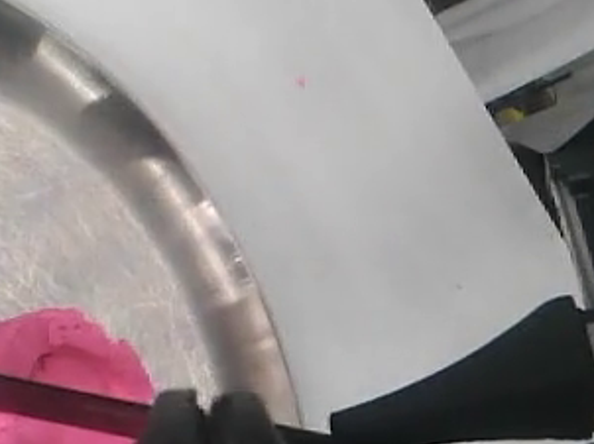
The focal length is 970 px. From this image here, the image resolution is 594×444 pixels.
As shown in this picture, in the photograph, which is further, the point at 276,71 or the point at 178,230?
the point at 276,71

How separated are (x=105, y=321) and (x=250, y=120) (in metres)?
0.16

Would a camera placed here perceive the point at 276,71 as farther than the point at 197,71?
Yes

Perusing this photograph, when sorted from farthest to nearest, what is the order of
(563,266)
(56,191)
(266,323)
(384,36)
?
(563,266) > (384,36) > (266,323) > (56,191)

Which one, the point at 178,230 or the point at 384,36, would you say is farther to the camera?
the point at 384,36

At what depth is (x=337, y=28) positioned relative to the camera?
1.822ft

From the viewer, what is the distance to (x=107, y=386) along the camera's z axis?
0.25 m

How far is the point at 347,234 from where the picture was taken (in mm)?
461

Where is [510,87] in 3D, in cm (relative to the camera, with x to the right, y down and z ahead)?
(48.3, -30.8, 227.6)

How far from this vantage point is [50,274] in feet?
0.95

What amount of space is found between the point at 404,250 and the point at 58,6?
232mm

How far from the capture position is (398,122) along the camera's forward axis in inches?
22.60

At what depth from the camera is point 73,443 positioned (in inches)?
9.28

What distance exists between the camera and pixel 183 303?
1.091 feet

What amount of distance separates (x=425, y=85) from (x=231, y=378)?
0.36m

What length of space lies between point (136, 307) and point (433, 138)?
0.34 m

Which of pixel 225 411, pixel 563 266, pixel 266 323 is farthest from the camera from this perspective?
pixel 563 266

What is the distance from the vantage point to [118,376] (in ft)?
0.84

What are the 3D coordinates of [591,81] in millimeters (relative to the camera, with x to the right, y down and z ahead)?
(689, -334, 2382)

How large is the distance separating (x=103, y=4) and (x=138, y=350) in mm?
144

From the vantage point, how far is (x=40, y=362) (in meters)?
0.24

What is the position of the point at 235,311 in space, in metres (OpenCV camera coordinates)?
(-0.022, 0.032, 0.346)

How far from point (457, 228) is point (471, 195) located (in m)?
0.05
